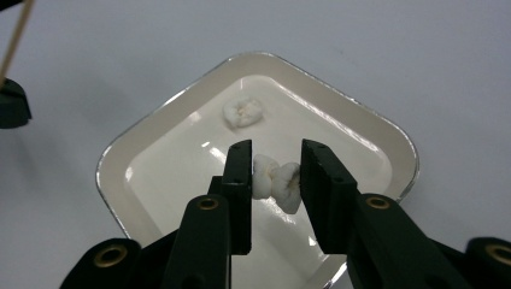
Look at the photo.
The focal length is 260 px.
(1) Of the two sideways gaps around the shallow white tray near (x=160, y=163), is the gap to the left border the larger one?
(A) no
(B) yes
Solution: A
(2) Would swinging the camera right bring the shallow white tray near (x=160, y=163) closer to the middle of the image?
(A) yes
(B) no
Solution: B
